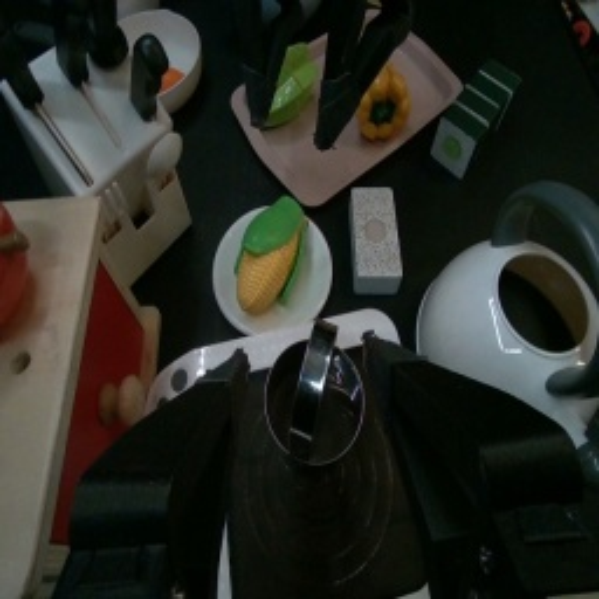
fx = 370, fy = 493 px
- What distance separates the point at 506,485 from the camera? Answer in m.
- 0.071 m
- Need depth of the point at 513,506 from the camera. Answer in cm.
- 7.1 cm
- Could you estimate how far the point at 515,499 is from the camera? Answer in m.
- 0.071 m
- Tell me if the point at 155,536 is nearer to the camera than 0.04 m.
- Nope
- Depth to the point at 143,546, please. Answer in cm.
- 6.9 cm
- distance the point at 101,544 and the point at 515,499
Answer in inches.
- 3.2 in
